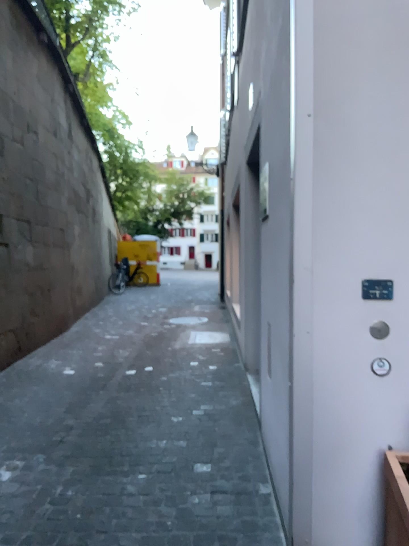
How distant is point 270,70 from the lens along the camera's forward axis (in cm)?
223

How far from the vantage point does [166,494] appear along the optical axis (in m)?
2.35

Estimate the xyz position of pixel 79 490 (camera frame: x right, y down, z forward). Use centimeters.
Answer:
(-67, 119, 245)

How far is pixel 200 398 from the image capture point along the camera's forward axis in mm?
3752

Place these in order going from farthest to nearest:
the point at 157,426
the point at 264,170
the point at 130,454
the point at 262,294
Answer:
the point at 157,426
the point at 130,454
the point at 262,294
the point at 264,170

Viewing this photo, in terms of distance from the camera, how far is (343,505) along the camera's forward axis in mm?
1768

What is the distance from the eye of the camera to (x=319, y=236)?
1.78 m

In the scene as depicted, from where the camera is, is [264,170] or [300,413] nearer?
[300,413]

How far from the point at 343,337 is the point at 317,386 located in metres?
0.21

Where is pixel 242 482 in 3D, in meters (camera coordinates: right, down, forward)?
(0.21, 1.15, 2.45)

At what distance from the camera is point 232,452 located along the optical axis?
2.81 metres

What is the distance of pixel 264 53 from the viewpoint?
2311 mm

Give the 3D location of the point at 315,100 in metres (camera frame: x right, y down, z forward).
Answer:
(0.43, -0.64, 1.76)

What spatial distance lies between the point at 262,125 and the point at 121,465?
82.0 inches

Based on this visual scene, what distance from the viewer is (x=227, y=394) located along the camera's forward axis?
3842 millimetres

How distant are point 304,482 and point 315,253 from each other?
0.89 m

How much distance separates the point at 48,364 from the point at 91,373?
23.1 inches

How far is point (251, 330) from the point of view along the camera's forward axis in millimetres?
3959

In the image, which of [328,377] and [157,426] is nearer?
[328,377]

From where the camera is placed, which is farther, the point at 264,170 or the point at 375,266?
the point at 264,170

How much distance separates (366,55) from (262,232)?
1.09m

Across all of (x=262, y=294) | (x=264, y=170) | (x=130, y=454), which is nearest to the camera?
(x=264, y=170)

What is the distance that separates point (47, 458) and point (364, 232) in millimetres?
2332
